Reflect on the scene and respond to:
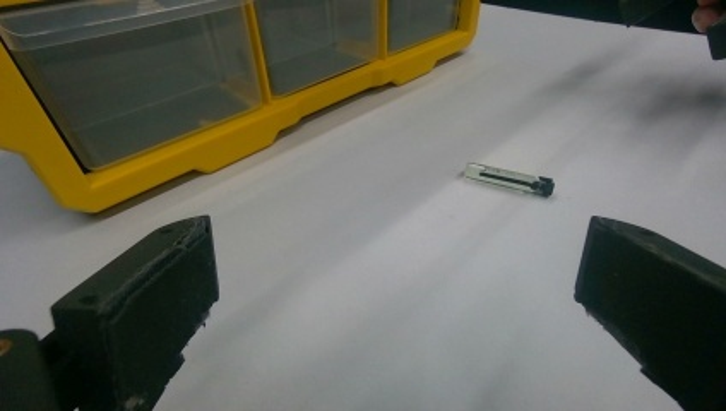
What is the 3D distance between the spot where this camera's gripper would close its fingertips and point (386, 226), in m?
0.094

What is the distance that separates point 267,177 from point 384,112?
11.8 centimetres

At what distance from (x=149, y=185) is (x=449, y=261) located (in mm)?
180

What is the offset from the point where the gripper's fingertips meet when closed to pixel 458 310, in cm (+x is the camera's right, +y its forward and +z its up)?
(3.3, 5.3, -4.0)

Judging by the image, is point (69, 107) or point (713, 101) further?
point (713, 101)

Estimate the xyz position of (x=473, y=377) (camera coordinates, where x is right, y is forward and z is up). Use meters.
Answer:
(0.043, 0.144, -0.067)

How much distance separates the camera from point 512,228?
205 millimetres

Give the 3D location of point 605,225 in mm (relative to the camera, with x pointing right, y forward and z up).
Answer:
(49, 75, -4)

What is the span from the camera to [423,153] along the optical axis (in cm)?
26.2

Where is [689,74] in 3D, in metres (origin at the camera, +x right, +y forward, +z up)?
(0.315, 0.356, 0.127)

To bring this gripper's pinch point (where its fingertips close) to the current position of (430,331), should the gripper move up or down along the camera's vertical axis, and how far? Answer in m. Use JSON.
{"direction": "down", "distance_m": 0.047}

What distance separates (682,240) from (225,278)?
23.8 cm

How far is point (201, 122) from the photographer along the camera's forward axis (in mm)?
238

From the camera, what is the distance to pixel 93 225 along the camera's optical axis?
8.34 inches

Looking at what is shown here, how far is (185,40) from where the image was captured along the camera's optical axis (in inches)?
8.16

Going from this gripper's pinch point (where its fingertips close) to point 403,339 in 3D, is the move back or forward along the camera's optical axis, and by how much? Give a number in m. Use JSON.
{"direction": "forward", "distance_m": 0.043}

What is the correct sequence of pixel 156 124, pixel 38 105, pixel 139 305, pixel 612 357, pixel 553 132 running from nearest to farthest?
pixel 139 305 < pixel 612 357 < pixel 38 105 < pixel 156 124 < pixel 553 132

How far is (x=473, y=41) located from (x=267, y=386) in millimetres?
428

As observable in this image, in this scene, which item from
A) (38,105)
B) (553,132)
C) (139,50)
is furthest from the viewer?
(553,132)

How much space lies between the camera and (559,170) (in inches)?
9.62

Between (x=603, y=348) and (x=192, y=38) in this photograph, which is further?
(x=192, y=38)

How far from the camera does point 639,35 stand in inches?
17.54

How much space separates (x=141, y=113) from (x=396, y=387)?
0.646 feet

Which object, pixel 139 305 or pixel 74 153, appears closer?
pixel 139 305

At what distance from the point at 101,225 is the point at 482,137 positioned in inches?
10.03

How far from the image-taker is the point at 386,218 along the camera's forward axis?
0.213m

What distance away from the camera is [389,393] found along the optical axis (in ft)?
0.461
